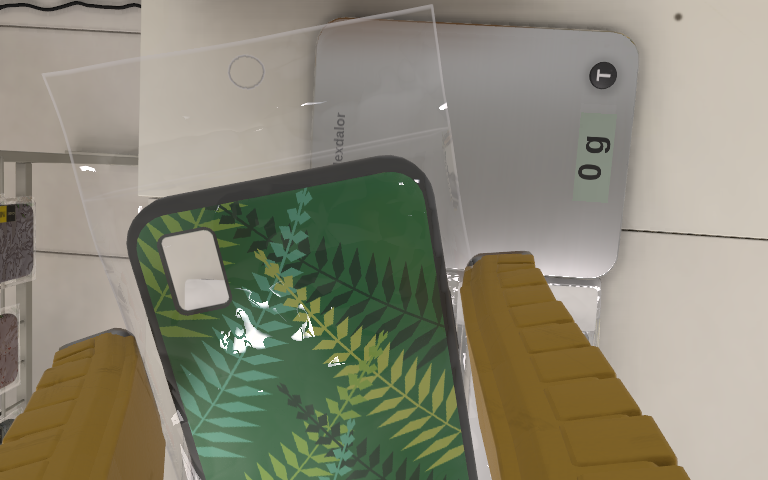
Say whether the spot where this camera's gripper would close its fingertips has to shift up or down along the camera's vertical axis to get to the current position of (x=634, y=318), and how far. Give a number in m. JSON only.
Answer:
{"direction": "down", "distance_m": 0.030}

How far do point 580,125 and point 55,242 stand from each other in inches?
43.49

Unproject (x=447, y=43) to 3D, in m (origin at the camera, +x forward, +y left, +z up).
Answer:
(0.412, -0.043, 0.134)

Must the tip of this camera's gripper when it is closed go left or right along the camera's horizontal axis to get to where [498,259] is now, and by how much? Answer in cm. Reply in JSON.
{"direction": "right", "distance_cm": 4.9}

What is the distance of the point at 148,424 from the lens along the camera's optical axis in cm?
13.7

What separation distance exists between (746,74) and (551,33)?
0.463 feet

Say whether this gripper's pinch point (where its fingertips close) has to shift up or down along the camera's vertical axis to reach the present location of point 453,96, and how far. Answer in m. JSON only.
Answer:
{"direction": "up", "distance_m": 0.126}

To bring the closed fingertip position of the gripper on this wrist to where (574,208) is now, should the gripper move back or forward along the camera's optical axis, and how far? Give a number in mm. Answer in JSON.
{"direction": "forward", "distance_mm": 254}

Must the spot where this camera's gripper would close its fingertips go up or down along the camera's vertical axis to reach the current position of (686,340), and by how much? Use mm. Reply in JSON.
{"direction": "down", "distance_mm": 46}

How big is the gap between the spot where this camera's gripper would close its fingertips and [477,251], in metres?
0.28

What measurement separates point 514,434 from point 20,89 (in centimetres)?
132.7

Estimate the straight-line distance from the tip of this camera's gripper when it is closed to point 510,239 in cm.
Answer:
28.2

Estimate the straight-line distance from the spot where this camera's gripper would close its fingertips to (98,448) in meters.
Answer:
0.07

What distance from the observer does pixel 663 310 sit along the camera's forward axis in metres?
0.44

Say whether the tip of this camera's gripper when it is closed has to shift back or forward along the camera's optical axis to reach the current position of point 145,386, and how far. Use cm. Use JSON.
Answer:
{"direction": "back", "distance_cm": 2.0}

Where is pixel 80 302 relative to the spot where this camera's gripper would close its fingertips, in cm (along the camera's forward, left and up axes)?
(103.7, 58.2, -9.6)

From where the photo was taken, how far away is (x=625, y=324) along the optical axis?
1.457 ft

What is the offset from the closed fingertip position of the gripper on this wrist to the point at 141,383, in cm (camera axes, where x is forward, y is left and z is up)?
(-2.4, 3.7, -0.5)

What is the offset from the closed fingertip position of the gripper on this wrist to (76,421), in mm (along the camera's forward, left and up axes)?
(-51, 38, -6)

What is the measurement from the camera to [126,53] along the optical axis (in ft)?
3.75
